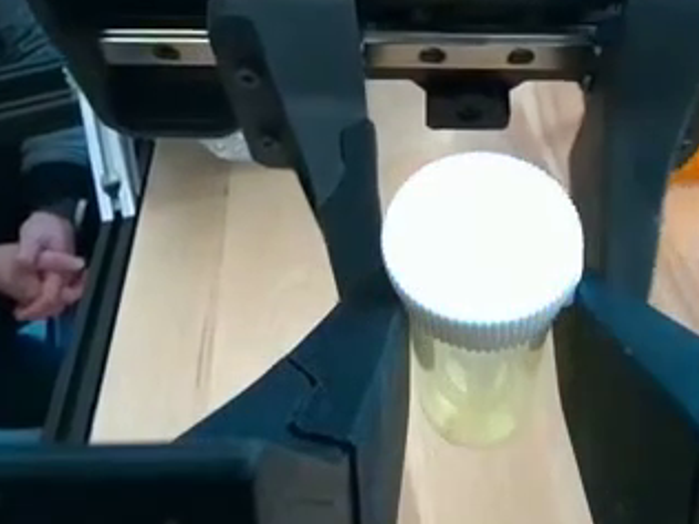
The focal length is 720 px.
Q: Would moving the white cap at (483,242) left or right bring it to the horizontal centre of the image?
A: left
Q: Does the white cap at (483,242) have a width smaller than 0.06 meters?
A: Yes
